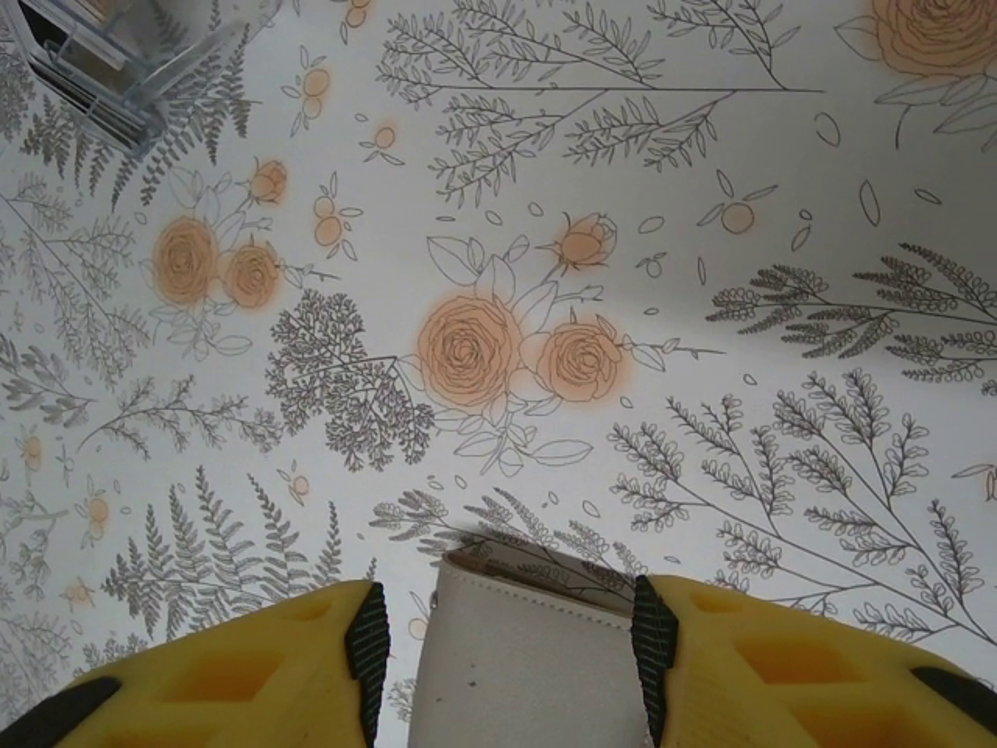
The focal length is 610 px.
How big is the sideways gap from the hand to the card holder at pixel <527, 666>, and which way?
right by 7 mm
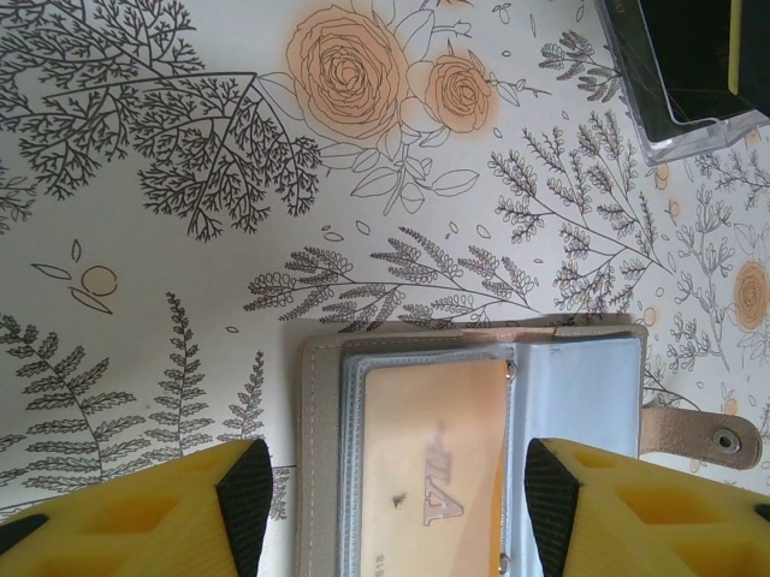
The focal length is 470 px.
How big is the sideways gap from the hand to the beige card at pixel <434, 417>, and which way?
right by 12 mm
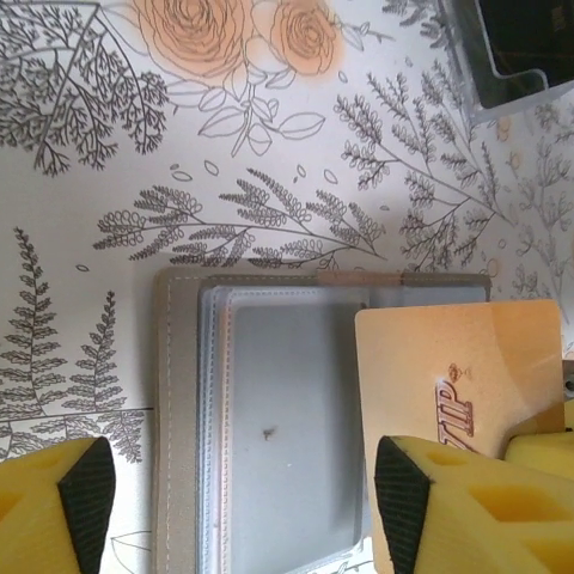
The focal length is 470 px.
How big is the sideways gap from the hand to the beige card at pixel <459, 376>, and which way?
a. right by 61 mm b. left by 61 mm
a
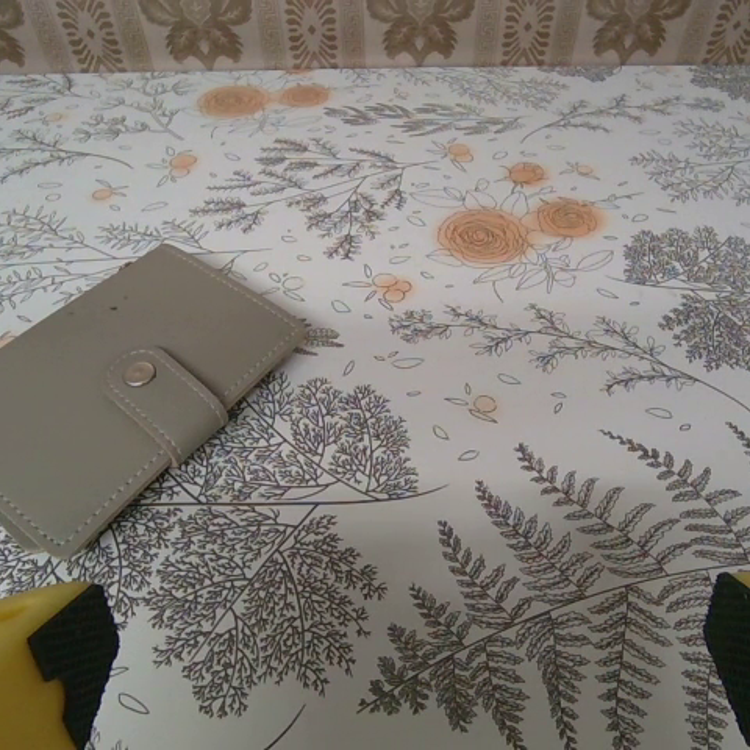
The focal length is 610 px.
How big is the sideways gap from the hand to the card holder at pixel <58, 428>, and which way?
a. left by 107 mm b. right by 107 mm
a
